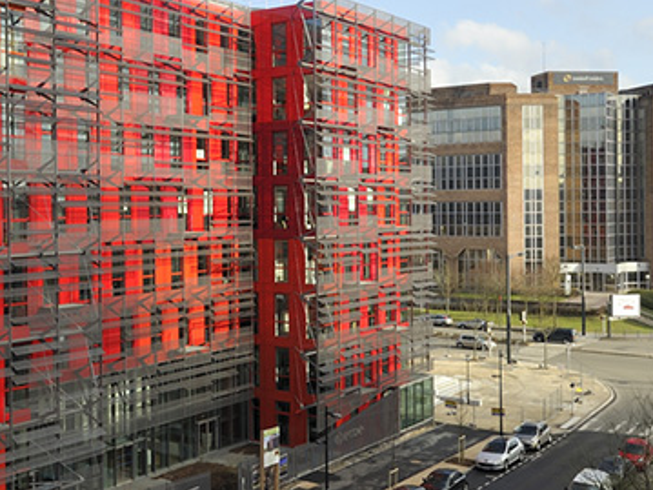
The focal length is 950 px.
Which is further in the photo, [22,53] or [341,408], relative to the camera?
[341,408]

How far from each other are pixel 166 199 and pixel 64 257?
1023 centimetres

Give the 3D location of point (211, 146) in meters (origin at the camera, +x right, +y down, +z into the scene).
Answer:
(-5.22, -4.44, 42.95)

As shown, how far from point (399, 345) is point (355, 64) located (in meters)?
14.3

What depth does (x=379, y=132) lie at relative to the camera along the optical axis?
48351mm

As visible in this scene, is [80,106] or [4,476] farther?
[80,106]

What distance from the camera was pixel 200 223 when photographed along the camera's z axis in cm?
4206

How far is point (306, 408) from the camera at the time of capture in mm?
43746

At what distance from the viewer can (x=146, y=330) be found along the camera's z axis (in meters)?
38.1

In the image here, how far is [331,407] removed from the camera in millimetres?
43937

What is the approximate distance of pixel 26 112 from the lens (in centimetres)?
2835

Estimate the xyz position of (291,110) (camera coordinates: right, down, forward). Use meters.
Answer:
(-1.67, -6.17, 44.08)

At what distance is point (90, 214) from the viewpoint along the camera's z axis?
33434mm

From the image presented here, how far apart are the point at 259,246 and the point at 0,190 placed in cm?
1885

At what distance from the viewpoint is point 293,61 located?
4378 centimetres

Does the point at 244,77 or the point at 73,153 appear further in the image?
the point at 244,77

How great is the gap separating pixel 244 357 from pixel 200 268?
15.4 feet

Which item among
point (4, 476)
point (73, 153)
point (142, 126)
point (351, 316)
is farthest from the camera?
point (351, 316)

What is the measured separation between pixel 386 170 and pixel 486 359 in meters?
28.5

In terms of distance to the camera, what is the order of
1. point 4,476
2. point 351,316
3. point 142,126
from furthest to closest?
point 351,316 > point 142,126 > point 4,476

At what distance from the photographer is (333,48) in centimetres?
4532

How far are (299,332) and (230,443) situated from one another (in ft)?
19.8

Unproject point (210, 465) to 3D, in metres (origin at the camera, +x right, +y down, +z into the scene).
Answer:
(-5.04, 9.47, 40.79)
